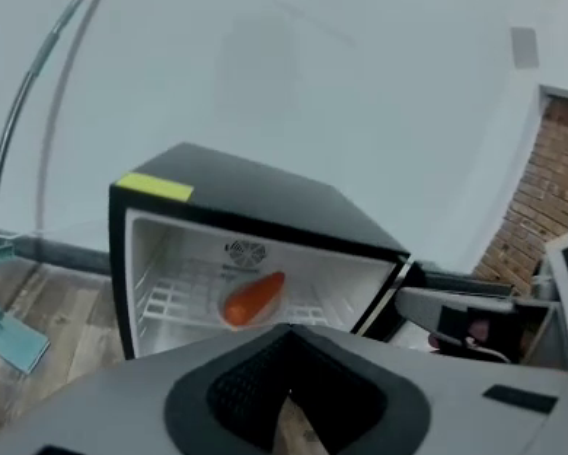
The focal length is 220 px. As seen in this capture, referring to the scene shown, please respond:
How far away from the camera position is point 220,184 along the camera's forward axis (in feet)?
0.952

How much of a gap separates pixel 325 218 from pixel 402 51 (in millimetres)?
640

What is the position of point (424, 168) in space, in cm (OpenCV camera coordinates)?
(52.3, -21.6, 71.9)

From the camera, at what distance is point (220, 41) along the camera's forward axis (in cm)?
40.1

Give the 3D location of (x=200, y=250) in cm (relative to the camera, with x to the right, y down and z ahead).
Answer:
(-18.0, 4.9, 45.6)

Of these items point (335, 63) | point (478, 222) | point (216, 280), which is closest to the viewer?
point (216, 280)

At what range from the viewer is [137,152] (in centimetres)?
46.9

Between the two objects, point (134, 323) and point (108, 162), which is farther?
point (108, 162)

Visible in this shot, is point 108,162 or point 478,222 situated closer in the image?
point 108,162

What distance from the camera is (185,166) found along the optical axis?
30.8 centimetres

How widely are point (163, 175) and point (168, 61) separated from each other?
14.24 inches

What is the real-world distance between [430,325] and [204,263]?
43.8cm

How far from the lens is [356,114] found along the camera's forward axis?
57.4 cm

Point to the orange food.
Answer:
(254, 296)

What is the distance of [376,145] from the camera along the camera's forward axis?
0.632 m

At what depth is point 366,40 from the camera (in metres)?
0.476

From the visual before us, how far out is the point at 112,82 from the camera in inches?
14.69

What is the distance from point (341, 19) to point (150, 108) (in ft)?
1.771

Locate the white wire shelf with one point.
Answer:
(165, 306)

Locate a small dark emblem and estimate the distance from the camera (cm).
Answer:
(243, 250), 47.3 cm
